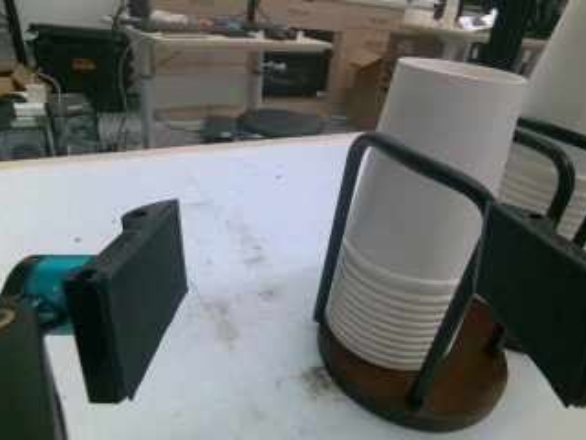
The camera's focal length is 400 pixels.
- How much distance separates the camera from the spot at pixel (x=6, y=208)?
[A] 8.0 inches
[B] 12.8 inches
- B
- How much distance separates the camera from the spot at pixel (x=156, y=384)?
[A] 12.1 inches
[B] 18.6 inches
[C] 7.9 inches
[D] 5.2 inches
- C
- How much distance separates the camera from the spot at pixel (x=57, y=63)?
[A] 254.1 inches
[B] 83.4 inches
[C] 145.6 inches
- B
